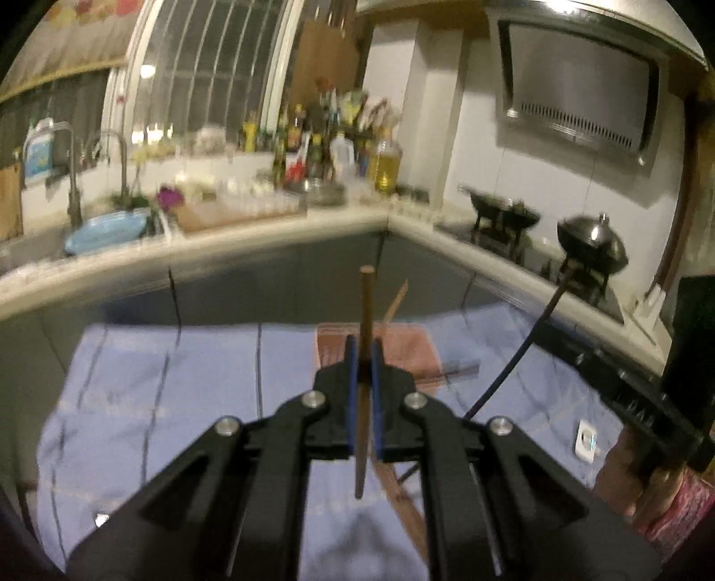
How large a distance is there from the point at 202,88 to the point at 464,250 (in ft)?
4.33

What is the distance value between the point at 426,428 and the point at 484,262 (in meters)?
0.80

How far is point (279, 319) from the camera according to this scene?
0.81 metres

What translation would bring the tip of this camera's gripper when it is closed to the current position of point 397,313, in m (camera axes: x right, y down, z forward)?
(0.139, 0.084, 0.946)

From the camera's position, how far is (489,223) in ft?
3.41

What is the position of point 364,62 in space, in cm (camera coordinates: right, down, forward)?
(1.5, -125.0, 119.9)

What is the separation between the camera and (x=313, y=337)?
1.679ft

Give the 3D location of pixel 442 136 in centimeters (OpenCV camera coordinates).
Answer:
(39.7, -71.9, 118.1)

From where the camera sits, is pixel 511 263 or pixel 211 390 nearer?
pixel 211 390

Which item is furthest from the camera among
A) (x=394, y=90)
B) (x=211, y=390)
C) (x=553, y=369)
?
(x=394, y=90)

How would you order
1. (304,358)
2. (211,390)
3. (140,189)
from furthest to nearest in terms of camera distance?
(140,189), (304,358), (211,390)

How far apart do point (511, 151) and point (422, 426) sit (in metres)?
1.37

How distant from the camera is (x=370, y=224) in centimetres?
94.1

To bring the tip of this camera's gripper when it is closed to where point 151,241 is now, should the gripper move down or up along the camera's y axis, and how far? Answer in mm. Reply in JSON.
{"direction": "up", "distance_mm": 130}

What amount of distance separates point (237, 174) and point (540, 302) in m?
1.20

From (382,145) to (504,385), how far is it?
1.01 meters

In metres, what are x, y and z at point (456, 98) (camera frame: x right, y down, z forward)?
(0.471, -0.911, 1.090)

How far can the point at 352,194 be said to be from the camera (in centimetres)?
107.0

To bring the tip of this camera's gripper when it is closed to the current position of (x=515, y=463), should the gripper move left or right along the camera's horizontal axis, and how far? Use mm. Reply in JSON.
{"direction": "right", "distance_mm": 37}

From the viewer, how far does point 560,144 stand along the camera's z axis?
881 millimetres

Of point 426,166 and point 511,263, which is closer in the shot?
point 511,263

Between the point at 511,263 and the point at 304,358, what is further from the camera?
the point at 511,263

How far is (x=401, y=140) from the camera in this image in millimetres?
1216

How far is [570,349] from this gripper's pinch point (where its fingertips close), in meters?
0.13

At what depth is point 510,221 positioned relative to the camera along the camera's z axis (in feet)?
2.85

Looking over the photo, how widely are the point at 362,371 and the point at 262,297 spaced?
68.4 centimetres

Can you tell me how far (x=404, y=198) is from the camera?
1192mm
